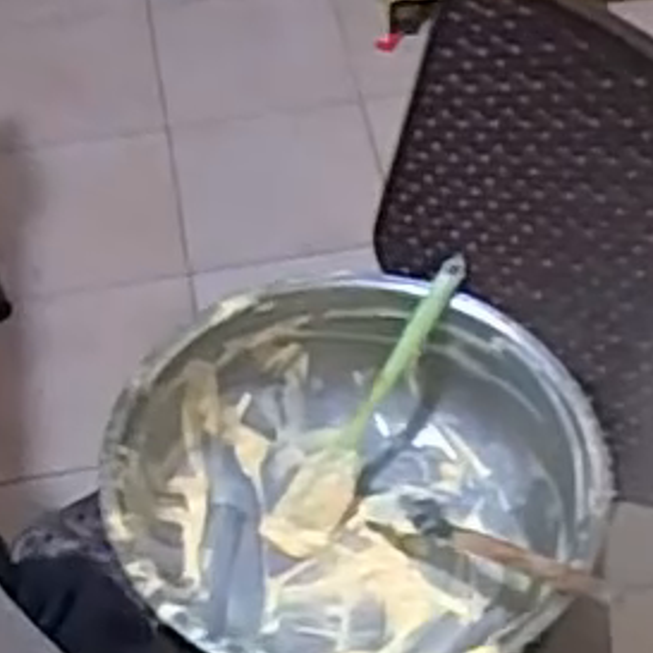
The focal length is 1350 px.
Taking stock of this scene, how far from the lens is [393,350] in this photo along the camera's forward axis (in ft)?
3.929

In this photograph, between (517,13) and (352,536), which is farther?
(352,536)

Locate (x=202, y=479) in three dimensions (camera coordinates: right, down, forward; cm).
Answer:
(-11.0, 13.6, 119.5)

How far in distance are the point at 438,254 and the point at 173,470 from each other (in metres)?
0.298

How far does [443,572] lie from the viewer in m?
1.138

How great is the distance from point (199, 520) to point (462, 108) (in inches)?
16.44

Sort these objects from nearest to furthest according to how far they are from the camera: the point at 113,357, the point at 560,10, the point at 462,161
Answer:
the point at 560,10 < the point at 462,161 < the point at 113,357

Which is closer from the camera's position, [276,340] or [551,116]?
[551,116]

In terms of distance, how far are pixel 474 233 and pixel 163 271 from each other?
3.247 feet

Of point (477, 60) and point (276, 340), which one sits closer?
point (477, 60)

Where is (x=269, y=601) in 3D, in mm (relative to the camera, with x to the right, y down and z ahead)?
(-48, 231, 1125)

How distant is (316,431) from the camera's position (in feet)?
4.063

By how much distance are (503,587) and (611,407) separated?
6.99 inches

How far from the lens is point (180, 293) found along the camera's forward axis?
205.7cm

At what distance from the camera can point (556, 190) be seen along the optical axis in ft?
3.490

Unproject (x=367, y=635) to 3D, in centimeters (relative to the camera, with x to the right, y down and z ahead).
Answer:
(3.4, 25.6, 110.7)

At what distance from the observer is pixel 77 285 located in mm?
2077

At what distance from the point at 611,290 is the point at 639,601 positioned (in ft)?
1.748

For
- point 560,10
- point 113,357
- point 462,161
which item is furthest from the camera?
point 113,357

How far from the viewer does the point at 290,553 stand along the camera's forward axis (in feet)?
3.804

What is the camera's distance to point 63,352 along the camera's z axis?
6.952 feet

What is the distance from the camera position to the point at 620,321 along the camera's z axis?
41.62 inches

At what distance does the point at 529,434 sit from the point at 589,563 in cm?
19.6
